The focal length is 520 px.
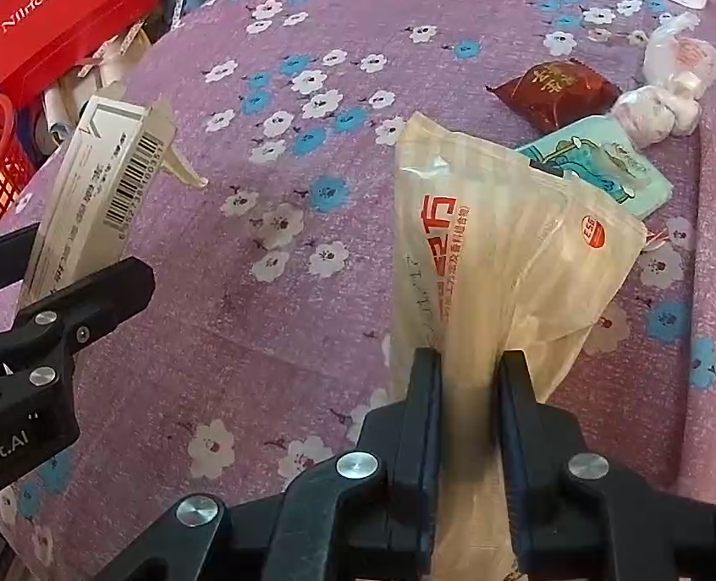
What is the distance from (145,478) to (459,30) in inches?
13.15

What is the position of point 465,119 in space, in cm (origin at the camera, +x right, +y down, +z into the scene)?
(6.0, -9.7, 28.0)

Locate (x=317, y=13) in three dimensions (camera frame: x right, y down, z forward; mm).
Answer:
(-40, -218, 373)

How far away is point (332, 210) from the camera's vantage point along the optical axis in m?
0.27

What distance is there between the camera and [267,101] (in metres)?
0.32

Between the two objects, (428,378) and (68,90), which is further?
(68,90)

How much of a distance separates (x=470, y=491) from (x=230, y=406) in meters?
0.14

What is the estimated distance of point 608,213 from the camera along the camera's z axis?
4.92 inches

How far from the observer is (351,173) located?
0.28 metres

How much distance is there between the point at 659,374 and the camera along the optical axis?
0.19m

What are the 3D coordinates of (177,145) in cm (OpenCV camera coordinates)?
(-12.3, -9.1, 32.1)

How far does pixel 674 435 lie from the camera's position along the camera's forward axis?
0.17 m

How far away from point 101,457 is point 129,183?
0.14 metres

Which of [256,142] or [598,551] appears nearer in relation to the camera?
[598,551]

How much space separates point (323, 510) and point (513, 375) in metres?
0.05

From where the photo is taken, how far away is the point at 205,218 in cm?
28.2

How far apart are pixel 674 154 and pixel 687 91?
37 millimetres

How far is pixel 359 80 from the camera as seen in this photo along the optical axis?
317 mm

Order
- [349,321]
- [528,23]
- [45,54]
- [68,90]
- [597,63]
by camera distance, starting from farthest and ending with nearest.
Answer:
[68,90] → [45,54] → [528,23] → [597,63] → [349,321]

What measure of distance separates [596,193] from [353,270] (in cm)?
13.6

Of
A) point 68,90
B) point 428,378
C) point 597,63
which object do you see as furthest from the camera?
point 68,90

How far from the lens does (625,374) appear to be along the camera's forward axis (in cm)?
19.1

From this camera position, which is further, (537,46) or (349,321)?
(537,46)
